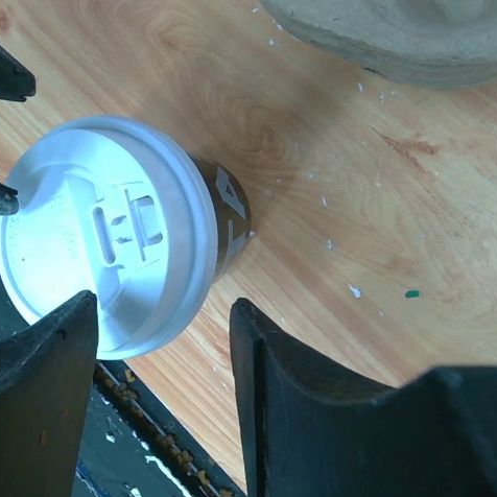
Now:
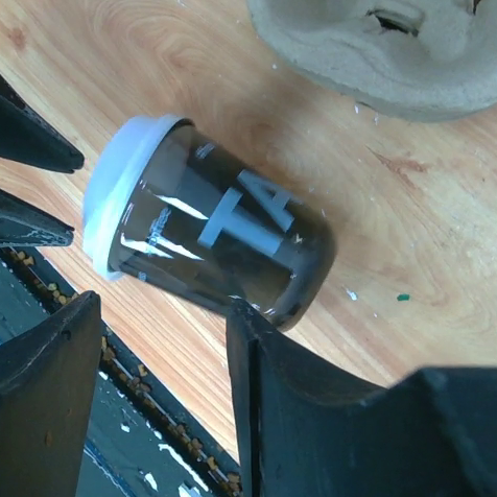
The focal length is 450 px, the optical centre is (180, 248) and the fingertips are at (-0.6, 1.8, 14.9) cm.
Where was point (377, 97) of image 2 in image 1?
[385, 50]
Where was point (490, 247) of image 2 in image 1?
out of view
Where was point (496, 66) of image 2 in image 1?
out of view
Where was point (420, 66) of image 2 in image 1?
[434, 22]
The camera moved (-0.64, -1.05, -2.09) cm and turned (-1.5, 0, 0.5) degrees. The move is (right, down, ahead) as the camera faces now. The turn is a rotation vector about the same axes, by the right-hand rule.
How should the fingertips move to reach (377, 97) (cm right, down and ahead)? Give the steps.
In image 1: (385, 50)
Lens distortion: small
With the camera's turn undone = (385, 50) rotated by (1.5, 0, -0.5) degrees = (386, 34)
Shift in y = 34 - 97 = -63 px
Pixels from centre = 34 - 248 = -214 px
Depth = (focal length * move down - pixels from centre * move ahead) / shift = (450 * (-1.05) - (-214) * (-2.09)) / (-63) = (-472.5 - 447.26) / (-63) = -919.76 / (-63) = 14.6 cm
Right of the camera = (x - centre x) * depth / focal length = (377 - 180) * 14.6 / 450 = 6.4 cm
Down from the camera = (y - centre y) * depth / focal length = (97 - 248) * 14.6 / 450 = -4.9 cm
From the fingertips = (right, down, depth) - fingertips = (6.4, -4.9, 14.6) - (-0.6, 1.8, 14.9) = (7.0, -6.7, -0.3) cm
Between the fingers? no
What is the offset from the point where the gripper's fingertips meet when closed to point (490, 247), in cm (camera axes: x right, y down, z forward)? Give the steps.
In image 1: out of view, so can't triangulate
Estimated depth ~ 20.8 cm
Right of the camera ~ 14.5 cm
Down from the camera ~ 0.0 cm
From the fingertips = (right, down, depth) - fingertips = (14.5, 0.0, 20.8) - (-0.6, 1.8, 14.9) = (15.1, -1.8, 5.9) cm
Between the fingers? no
